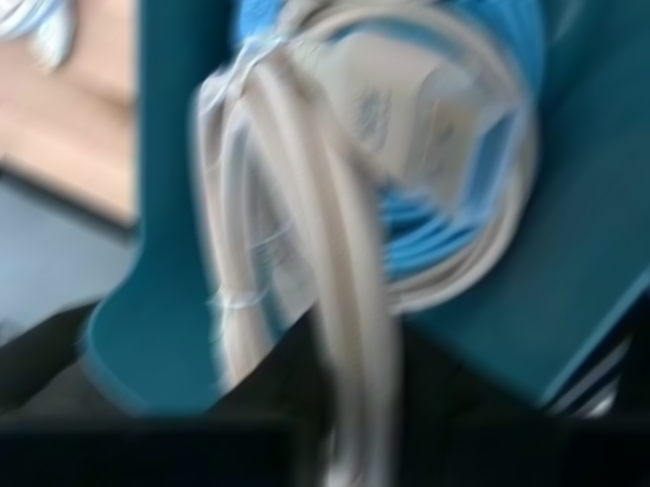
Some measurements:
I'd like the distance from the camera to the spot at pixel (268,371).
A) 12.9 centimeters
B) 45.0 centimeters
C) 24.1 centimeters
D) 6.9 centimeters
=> D
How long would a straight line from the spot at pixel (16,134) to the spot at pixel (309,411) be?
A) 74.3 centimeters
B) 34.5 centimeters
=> B
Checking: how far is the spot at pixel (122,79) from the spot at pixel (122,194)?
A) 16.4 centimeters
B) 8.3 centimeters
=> B
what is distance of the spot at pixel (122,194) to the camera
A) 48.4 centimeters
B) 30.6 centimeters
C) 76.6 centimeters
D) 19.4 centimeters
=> B
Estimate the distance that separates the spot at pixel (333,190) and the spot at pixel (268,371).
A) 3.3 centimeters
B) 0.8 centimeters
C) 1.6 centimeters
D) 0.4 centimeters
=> A
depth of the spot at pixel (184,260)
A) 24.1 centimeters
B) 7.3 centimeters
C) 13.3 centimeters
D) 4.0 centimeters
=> A
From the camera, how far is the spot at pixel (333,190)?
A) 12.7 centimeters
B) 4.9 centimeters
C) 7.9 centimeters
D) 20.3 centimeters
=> C
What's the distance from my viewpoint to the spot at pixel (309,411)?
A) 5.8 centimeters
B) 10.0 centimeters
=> A
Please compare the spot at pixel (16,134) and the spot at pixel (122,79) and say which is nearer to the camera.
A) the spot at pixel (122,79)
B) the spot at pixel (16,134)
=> A
